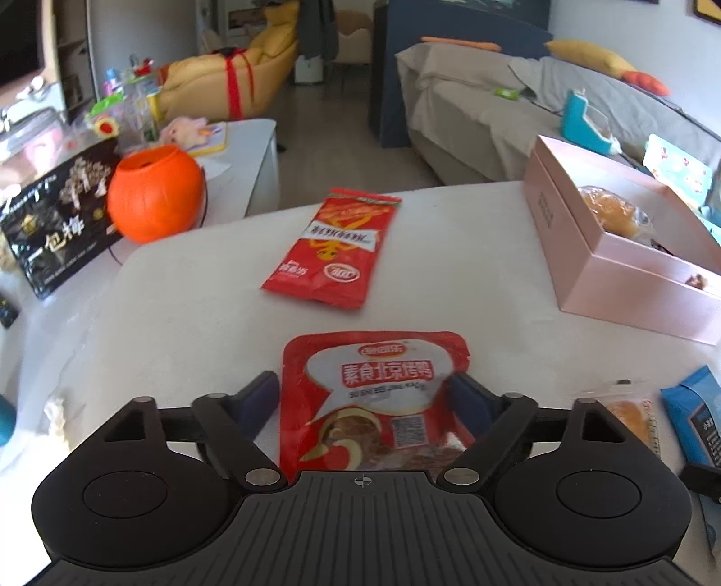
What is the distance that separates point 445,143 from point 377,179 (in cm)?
36.6

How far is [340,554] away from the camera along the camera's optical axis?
1.60 inches

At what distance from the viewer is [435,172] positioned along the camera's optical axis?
1.413 metres

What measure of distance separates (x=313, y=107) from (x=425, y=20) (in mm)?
1372

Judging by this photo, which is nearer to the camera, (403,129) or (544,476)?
(544,476)

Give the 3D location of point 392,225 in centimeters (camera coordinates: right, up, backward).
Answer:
(2.4, 5.7, -26.4)

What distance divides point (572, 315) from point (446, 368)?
12.6 centimetres

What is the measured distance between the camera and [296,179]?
4.721 ft

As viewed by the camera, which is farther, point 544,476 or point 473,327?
point 473,327

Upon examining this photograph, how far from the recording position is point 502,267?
0.762 feet

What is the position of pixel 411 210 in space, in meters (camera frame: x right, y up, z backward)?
(0.042, 0.075, -0.281)

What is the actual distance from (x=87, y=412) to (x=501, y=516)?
211 mm

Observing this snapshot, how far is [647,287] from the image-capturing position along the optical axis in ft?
0.547

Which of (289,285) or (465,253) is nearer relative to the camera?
(289,285)

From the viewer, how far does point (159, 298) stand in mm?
199

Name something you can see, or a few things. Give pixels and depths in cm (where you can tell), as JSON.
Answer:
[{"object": "red snack pouch", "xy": [374, 396], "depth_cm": 12.6}, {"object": "black bag", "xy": [58, 225]}, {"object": "sofa", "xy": [518, 103], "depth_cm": 109.9}, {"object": "orange pumpkin pot", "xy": [153, 198], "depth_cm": 35.7}]

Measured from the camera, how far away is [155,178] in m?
0.352

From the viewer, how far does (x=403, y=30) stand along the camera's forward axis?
1.269 m
